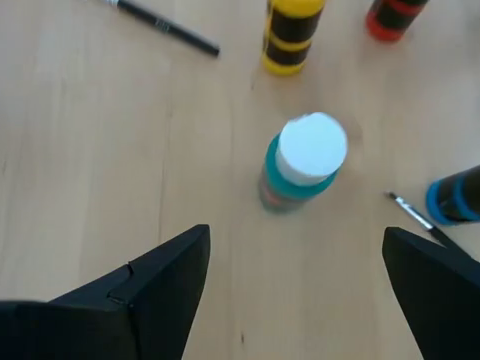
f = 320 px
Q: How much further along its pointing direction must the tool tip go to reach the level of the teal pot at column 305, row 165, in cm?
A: 2.3 cm
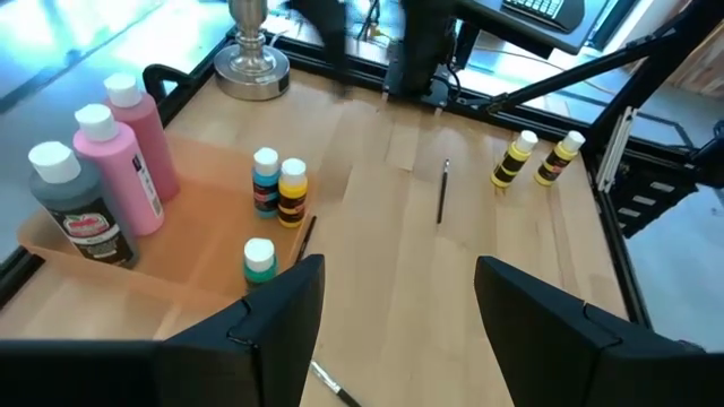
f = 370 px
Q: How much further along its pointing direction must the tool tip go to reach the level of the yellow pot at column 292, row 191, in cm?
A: 30.7 cm
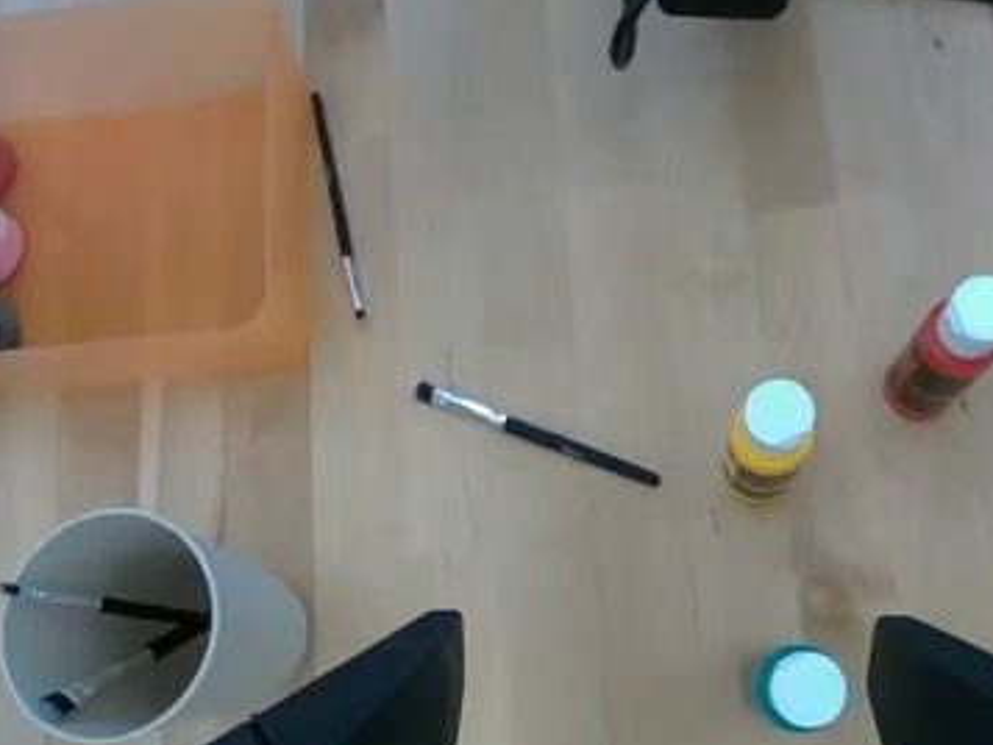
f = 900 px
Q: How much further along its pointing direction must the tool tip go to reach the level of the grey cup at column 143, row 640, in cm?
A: 23.6 cm
